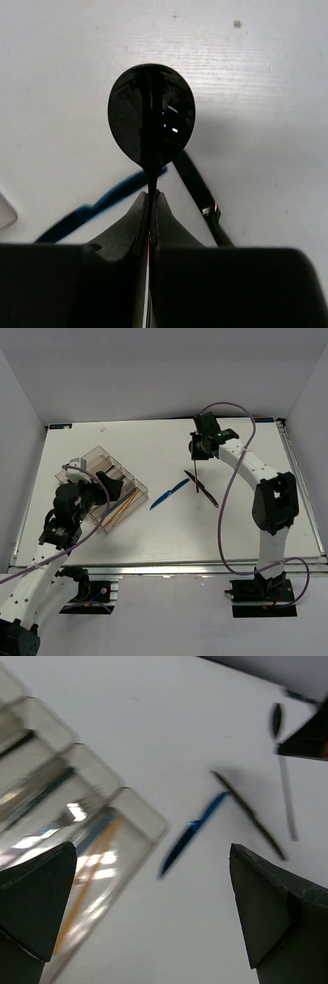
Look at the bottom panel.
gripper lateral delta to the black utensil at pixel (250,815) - right 6.7 inches
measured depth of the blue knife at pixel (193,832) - 17.5 inches
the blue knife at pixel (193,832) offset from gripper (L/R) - right 2.2 inches
